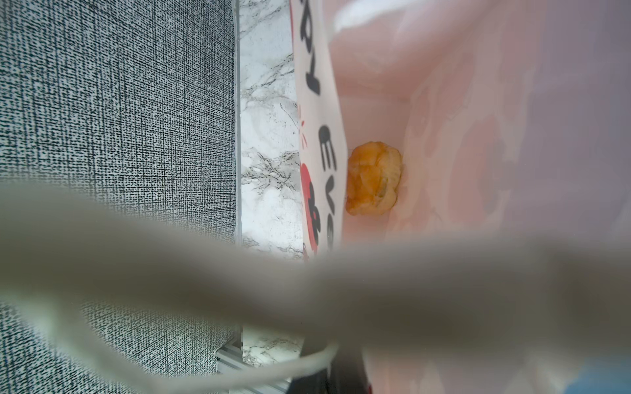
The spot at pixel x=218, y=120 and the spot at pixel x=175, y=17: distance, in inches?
Just about 5.9 inches.
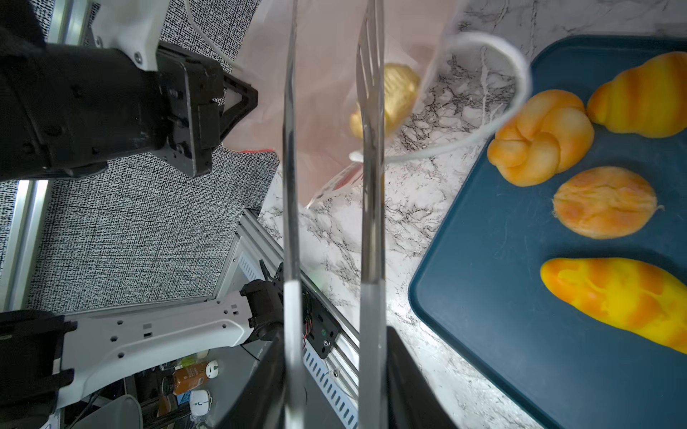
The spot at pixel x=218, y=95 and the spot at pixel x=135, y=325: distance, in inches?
Just about 10.8 inches.
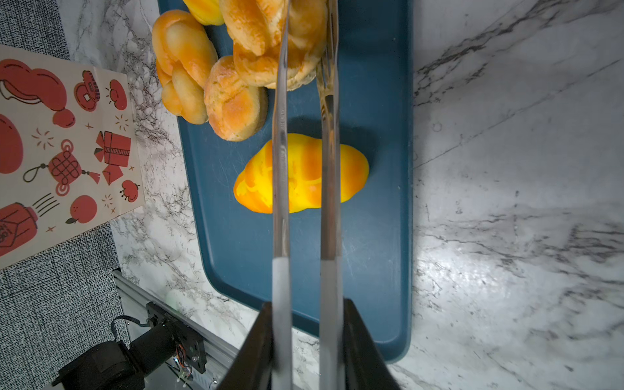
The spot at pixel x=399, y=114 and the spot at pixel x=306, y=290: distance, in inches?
Just about 6.9 inches.
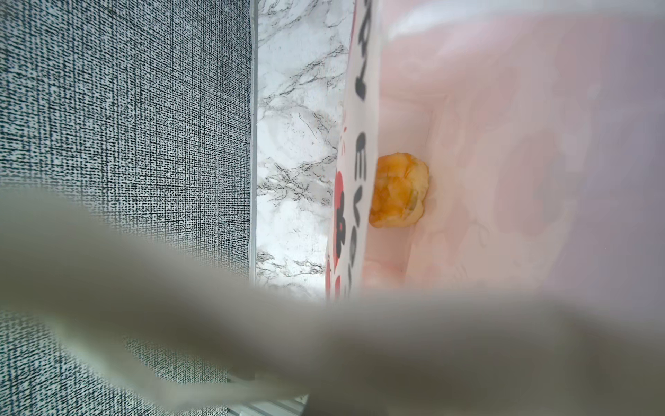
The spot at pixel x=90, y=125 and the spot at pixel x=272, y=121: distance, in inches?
Just about 8.4 inches.
